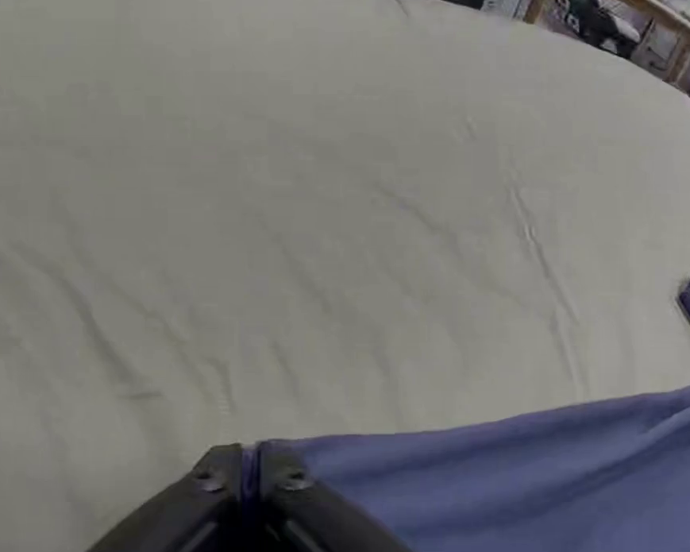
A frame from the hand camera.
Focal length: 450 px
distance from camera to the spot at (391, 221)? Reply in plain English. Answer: The spot at (391, 221) has a depth from the camera of 314 mm.
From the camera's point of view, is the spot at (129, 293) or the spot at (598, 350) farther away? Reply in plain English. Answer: From the camera's viewpoint, the farther of the spot at (598, 350) and the spot at (129, 293) is the spot at (598, 350).
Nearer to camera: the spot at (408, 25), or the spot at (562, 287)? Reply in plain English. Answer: Of the two, the spot at (408, 25) and the spot at (562, 287), the one nearest the camera is the spot at (562, 287).
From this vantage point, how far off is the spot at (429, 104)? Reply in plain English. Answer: Looking through the camera, the spot at (429, 104) is about 446 mm away.
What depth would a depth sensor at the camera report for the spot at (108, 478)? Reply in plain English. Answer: The estimated depth of the spot at (108, 478) from the camera is 160 mm.
